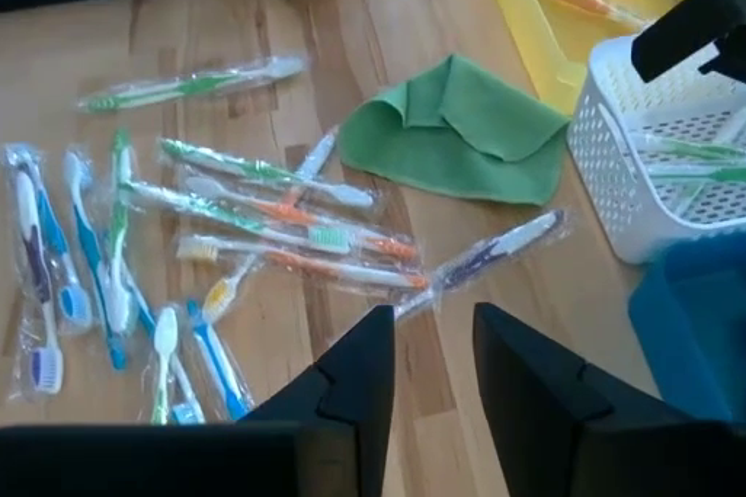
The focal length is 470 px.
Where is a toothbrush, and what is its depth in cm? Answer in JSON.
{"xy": [259, 173], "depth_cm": 37.9}
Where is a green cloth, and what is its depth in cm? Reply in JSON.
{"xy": [452, 132], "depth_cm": 38.8}
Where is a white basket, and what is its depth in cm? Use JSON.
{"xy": [679, 108], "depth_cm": 39.5}
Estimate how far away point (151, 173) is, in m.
0.381
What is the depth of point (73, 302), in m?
0.324
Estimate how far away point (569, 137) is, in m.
0.378
